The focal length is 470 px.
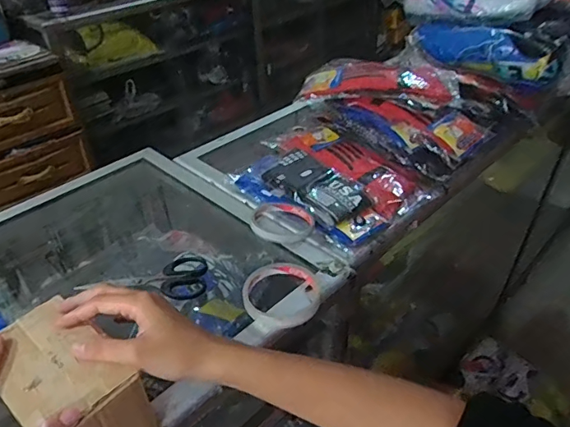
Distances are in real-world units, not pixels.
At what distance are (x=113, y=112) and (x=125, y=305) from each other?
1755mm

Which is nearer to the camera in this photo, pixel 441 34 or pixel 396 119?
pixel 396 119

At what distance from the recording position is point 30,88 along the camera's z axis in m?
1.48

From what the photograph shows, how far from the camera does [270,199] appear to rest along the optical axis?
0.68m

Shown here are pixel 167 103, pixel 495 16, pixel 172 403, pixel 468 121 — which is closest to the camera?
pixel 172 403

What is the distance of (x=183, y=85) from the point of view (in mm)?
2152

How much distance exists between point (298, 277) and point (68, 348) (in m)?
0.26

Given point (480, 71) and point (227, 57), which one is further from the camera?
point (227, 57)

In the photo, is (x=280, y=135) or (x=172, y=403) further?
(x=280, y=135)

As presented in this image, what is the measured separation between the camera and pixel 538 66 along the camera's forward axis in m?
0.83

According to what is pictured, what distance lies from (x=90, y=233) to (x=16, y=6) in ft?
3.06

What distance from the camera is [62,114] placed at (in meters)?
1.60

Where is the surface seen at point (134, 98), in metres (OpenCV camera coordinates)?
(-0.638, -0.490, 1.963)

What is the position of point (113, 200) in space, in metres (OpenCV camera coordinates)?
(-0.722, -0.054, 1.961)

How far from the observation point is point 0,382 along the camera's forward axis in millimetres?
359

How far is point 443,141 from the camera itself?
0.71m

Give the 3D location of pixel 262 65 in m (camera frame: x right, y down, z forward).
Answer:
(-0.110, -0.732, 2.317)

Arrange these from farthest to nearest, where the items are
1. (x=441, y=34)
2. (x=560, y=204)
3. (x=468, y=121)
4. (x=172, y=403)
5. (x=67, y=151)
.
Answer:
1. (x=560, y=204)
2. (x=67, y=151)
3. (x=441, y=34)
4. (x=468, y=121)
5. (x=172, y=403)

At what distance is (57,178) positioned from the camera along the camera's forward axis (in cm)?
164.4

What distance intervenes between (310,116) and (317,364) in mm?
525

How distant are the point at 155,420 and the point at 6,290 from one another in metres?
1.66

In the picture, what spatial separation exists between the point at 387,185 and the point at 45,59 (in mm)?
1318

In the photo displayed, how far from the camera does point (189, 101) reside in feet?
7.22
